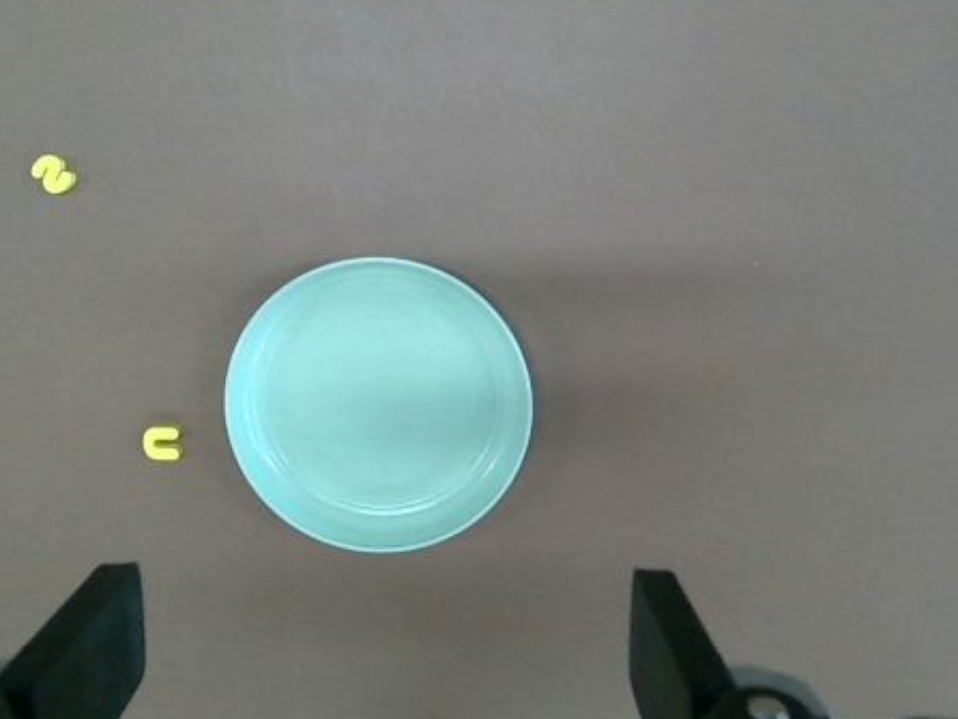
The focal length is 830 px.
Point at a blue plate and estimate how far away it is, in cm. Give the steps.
Position in the image: (374, 383)
Edge pixels: (226, 404), (531, 404)
Apparent span = 531 - 226 = 305 px
True span ~ 19.7 cm
Depth = focal length * true span / apparent span = 830 * 19.7 / 305 = 53.6 cm
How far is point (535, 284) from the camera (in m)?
0.543
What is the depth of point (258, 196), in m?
0.537
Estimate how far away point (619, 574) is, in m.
0.576
